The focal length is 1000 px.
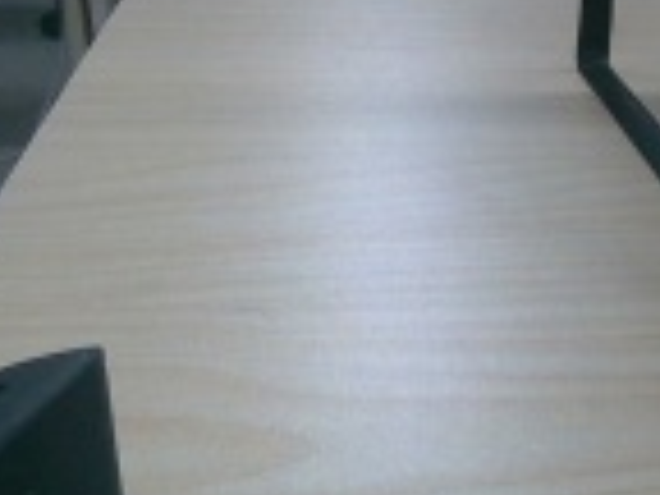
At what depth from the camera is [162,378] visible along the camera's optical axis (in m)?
0.20

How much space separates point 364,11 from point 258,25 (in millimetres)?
50

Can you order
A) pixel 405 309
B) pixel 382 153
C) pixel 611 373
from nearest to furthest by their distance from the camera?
pixel 611 373
pixel 405 309
pixel 382 153

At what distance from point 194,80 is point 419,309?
168 mm

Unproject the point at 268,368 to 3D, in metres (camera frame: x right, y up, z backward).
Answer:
(-0.012, -0.025, -0.204)

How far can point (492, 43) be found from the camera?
1.343 feet

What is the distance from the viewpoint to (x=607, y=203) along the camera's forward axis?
0.27 metres

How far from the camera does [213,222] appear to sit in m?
0.26

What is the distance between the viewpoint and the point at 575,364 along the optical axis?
0.670 ft

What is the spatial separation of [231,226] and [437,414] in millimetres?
92

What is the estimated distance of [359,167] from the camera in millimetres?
295

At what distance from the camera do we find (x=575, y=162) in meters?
0.30

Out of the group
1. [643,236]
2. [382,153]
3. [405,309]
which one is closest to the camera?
[405,309]

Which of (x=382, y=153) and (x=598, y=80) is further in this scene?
(x=598, y=80)

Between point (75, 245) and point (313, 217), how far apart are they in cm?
5.8

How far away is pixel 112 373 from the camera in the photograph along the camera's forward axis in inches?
8.01

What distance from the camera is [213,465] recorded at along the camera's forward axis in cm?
17.8

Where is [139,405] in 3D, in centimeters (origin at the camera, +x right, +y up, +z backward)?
(-3.5, -3.0, -19.4)

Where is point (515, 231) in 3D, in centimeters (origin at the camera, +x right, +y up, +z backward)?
(4.9, 0.4, -25.8)

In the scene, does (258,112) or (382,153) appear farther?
(258,112)

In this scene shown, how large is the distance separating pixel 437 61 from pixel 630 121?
91 mm

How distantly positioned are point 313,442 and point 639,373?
0.07m

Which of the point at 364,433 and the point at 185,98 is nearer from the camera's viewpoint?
the point at 364,433
